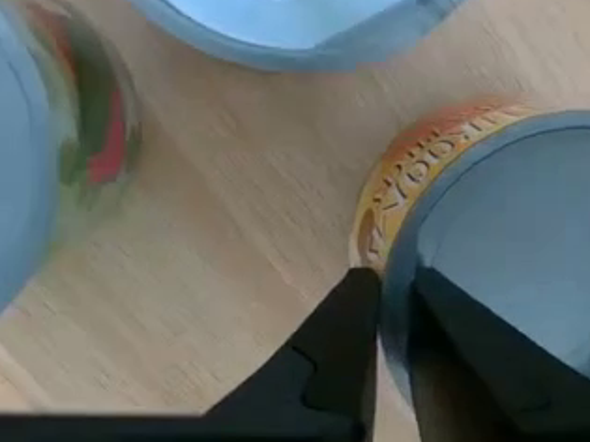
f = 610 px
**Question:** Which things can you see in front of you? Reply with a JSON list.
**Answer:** ["round container with an orange and yellow label", "round container with a green and red label", "round container with a blue-grey top", "wooden surface", "black gripper fingers"]

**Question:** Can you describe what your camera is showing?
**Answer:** Three round containers with blue-grey tops are partly in view on a light wooden surface, with black gripper fingers at the edge of the one on the right.

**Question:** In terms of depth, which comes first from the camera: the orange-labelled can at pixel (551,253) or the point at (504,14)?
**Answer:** the orange-labelled can at pixel (551,253)

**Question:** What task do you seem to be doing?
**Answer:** I seem to be picking up or placing a round container with my gripper.

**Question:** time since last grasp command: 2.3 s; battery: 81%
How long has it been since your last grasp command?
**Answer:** 2.3 seconds

